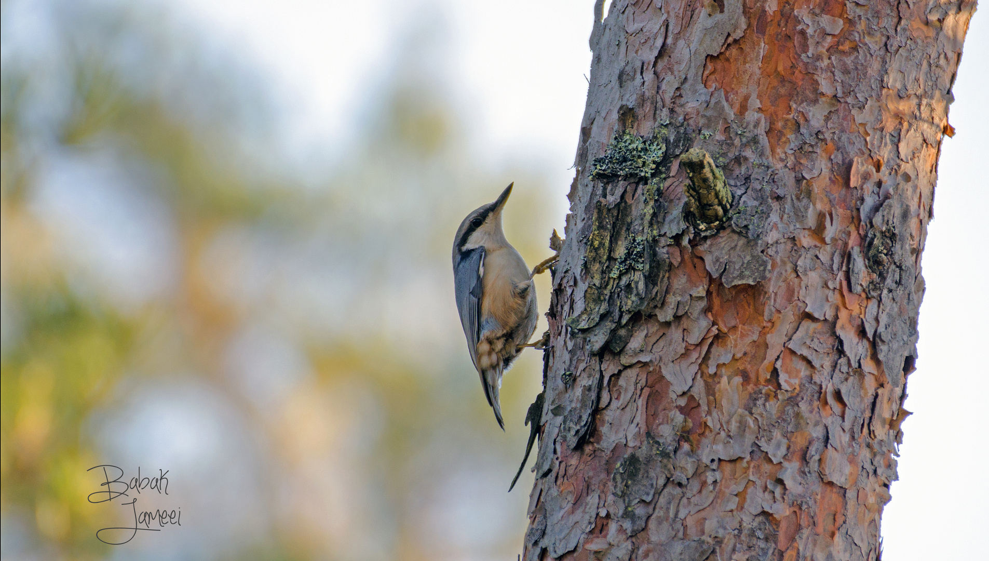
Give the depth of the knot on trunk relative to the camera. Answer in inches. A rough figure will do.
18 in

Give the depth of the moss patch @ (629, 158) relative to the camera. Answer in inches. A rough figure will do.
20 in

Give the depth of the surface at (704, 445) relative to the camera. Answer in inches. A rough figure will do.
18 in

